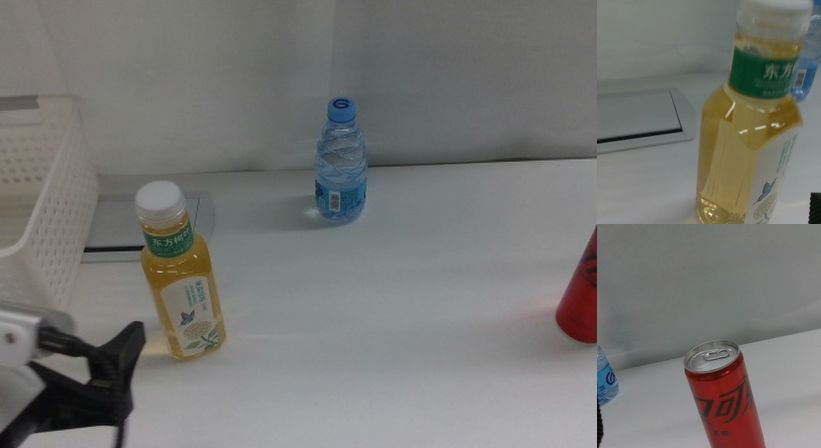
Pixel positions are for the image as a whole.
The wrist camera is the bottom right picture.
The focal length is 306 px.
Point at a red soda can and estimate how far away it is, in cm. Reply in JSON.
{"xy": [724, 394], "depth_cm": 26.0}
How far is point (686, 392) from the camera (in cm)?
50.5
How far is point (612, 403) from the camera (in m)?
0.529
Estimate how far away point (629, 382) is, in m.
0.579
